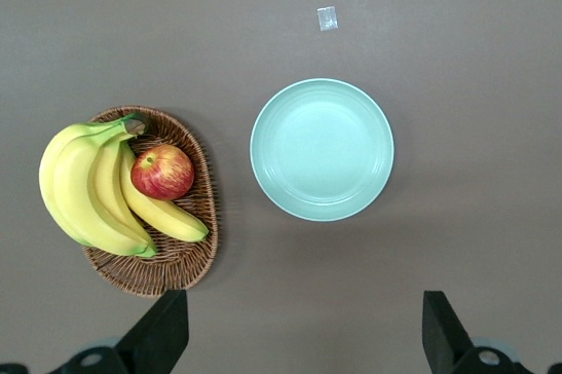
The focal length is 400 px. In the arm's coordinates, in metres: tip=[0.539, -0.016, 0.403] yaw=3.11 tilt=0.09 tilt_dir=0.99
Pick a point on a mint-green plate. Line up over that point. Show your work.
Mint-green plate: at (323, 149)
Spot straight below the gripper: (339, 144)
Error right in the image ≈ -0.023 m
Error up in the image ≈ -0.008 m
Image right, in the arm's axes = (cos(yaw), sin(yaw)) = (cos(3.11), sin(3.11)) = (-1.000, 0.032)
Image up, in the arm's axes = (-sin(yaw), cos(yaw)) = (-0.032, -1.000)
Move = error right * image right + error up * image up = -0.023 * (-1.000, 0.032) + (-0.008) * (-0.032, -1.000) = (0.023, 0.007) m
Goal = tip + move = (0.539, -0.016) + (0.023, 0.007) = (0.562, -0.009) m
Length of the move = sqrt(0.023^2 + 0.007^2) = 0.024 m
Already lined up (within 0.02 m)? 0.024 >= 0.02, so no
